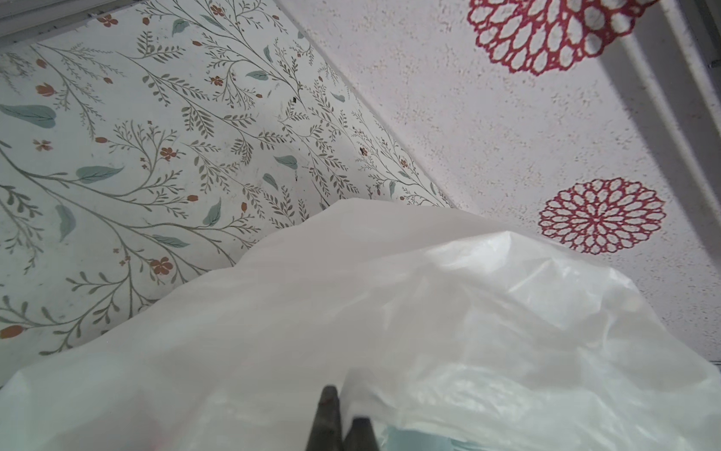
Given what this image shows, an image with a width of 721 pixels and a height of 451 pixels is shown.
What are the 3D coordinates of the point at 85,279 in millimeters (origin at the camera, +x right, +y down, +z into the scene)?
(-209, 39, 205)

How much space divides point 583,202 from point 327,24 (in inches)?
20.57

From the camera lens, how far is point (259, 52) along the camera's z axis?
0.392 meters

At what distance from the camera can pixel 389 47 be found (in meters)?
0.472

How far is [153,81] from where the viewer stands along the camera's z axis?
28.7cm

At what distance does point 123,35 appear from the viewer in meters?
0.283

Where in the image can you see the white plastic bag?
[446,314]

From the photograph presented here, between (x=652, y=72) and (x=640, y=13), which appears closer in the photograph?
(x=640, y=13)

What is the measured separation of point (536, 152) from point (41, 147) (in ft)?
2.031

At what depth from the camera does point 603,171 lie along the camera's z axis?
488mm

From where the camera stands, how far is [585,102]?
437mm

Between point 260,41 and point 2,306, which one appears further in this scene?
point 260,41

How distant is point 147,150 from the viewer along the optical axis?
0.262 meters

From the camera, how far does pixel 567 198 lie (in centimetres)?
53.5

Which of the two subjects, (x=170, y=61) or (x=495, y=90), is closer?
(x=170, y=61)

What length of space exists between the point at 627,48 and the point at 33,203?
63.2 centimetres

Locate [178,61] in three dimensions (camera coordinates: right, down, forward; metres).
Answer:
(-0.201, -0.169, 0.312)

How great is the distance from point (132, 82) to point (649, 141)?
0.656 m
